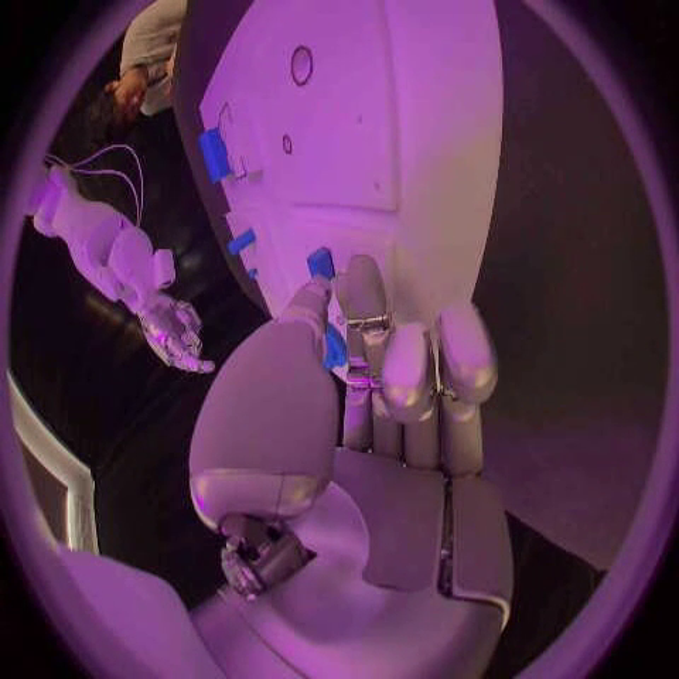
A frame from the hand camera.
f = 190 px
farther from lens, pixel (x=343, y=232) or pixel (x=358, y=152) = Pixel (x=343, y=232)
depth at pixel (x=327, y=177) = 4.4 in
estimated depth of pixel (x=324, y=272) = 5.9 in
range pixel (x=495, y=238) to pixel (x=343, y=232) = 3.9 in
pixel (x=300, y=256) distance from viewpoint = 7.6 in
direct distance pixel (x=260, y=262)–pixel (x=358, y=152) = 9.3 in
